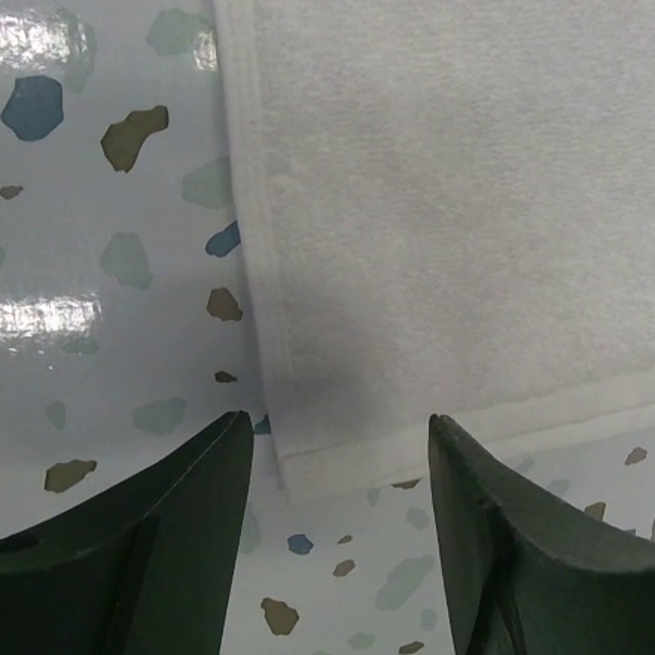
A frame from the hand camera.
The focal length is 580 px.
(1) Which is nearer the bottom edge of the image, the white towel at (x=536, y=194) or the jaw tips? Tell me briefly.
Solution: The jaw tips are nearer the bottom of the image than the white towel at (x=536, y=194).
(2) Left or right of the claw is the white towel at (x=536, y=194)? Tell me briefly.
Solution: My answer: right.
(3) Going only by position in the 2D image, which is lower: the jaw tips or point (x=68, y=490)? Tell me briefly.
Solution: Point (x=68, y=490) is lower in the 2D image.
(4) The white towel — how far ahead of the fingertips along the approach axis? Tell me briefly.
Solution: Something like 6.8 cm.
